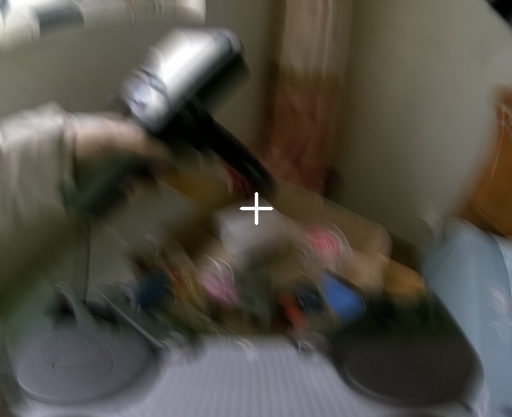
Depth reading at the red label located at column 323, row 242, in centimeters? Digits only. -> 31.8
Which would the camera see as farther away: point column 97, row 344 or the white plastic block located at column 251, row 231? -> white plastic block located at column 251, row 231
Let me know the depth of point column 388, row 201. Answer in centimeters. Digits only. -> 104.9
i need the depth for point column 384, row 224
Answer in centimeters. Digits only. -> 113.4
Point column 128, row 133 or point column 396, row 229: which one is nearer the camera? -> point column 128, row 133
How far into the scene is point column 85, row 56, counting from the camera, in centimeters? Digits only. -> 24.5
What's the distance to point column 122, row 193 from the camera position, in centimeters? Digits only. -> 17.8
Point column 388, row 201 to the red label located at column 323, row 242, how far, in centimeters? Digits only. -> 95.1
